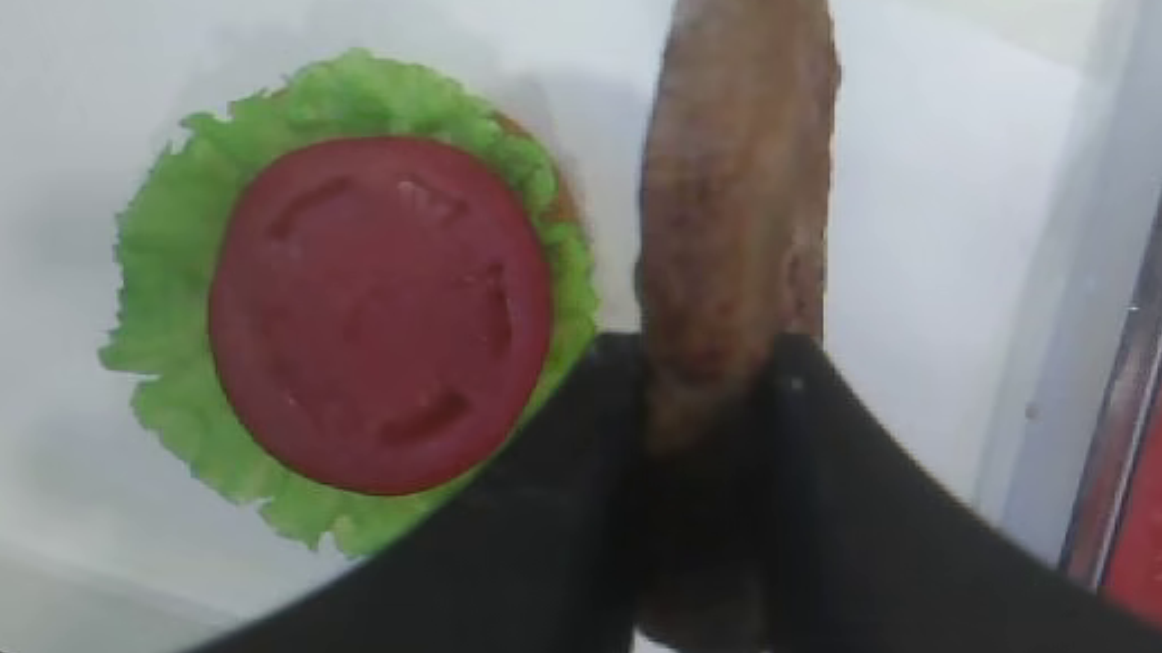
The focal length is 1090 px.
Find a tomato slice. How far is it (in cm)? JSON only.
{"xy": [380, 299], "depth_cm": 25.2}
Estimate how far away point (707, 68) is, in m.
0.110
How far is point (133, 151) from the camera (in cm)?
28.9
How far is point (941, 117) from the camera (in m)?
0.265
